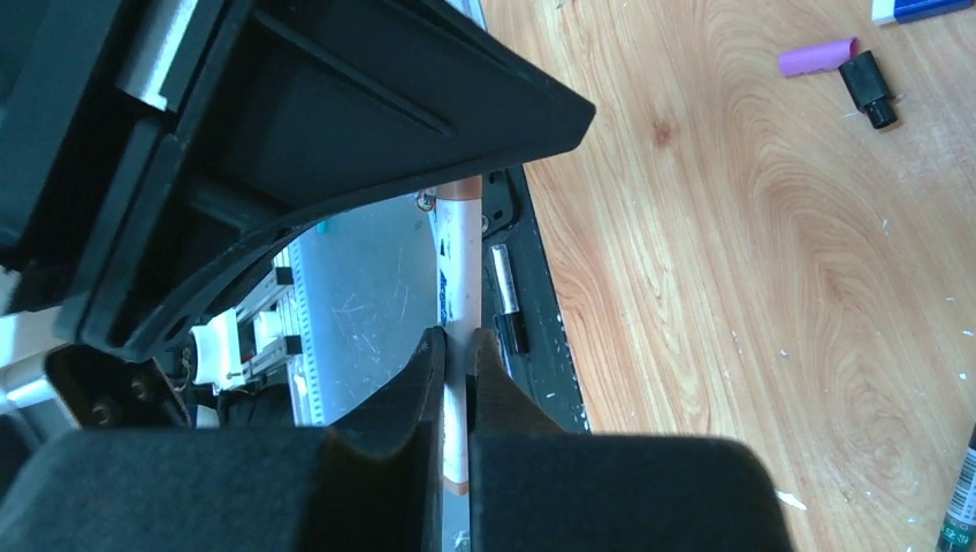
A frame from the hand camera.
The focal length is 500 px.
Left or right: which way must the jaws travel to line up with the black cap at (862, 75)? Right.
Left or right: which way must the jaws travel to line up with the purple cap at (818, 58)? Right.
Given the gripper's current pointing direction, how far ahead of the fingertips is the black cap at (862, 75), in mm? 127 mm.
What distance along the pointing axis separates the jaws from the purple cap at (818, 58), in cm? 14.8 cm.
